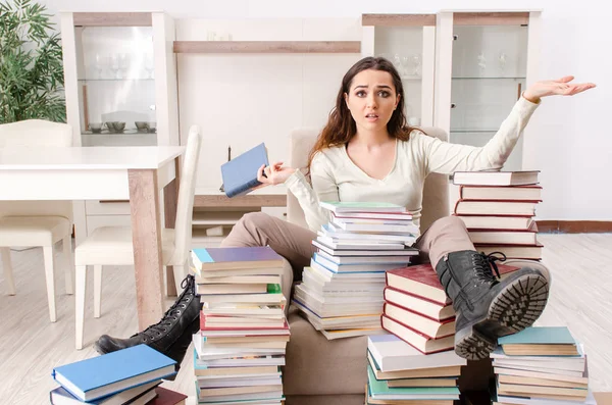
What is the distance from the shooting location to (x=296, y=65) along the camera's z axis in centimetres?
418

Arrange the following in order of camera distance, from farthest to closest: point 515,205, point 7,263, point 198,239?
point 198,239 → point 7,263 → point 515,205

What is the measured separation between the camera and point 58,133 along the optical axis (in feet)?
10.1

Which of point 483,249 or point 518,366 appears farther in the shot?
point 483,249

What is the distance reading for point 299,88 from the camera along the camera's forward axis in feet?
13.8

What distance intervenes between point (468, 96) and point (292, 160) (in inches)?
88.0

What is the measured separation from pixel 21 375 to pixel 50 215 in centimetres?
95

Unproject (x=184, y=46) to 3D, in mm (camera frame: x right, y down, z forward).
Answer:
(-801, -1026, 3988)

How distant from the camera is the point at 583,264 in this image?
3.51 meters

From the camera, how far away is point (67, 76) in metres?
3.86

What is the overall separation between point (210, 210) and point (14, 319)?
150cm

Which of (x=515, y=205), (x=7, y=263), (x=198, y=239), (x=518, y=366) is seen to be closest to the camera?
(x=518, y=366)

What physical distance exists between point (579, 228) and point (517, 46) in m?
1.41

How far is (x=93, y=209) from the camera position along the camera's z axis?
398cm

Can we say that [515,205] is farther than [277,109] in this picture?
No

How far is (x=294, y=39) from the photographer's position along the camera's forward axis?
414 centimetres

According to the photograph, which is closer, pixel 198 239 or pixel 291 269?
pixel 291 269

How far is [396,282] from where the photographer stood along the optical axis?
5.02 feet

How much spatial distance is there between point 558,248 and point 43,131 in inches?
124

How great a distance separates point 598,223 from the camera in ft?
14.4

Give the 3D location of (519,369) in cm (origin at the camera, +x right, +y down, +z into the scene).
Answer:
(49, 39, 140)

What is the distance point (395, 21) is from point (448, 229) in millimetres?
2554

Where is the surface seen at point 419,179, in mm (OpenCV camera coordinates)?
(377, -78, 2012)
